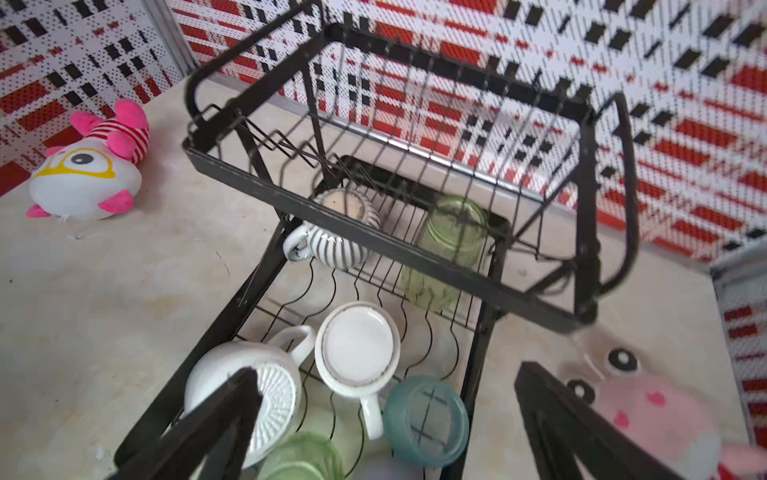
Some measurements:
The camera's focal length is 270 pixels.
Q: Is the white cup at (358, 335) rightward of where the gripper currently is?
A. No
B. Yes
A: A. No
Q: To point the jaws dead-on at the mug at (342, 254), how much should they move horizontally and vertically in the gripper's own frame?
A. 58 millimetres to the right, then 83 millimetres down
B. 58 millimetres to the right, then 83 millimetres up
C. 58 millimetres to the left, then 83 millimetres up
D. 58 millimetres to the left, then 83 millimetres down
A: D. 58 millimetres to the left, then 83 millimetres down
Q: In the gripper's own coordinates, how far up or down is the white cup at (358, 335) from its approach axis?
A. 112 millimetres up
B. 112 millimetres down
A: B. 112 millimetres down
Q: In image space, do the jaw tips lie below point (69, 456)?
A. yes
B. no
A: B. no
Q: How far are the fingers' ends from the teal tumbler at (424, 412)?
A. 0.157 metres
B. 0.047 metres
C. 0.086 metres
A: A. 0.157 metres
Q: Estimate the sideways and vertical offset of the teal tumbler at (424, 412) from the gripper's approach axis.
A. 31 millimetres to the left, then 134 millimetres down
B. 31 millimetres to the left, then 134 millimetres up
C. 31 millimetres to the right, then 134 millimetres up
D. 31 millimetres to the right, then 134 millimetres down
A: D. 31 millimetres to the right, then 134 millimetres down
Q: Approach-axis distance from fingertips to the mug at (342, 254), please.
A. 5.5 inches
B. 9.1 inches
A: B. 9.1 inches
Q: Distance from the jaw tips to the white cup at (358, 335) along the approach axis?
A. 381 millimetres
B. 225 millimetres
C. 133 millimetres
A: C. 133 millimetres
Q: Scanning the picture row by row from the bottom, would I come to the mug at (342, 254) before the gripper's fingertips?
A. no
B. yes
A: A. no
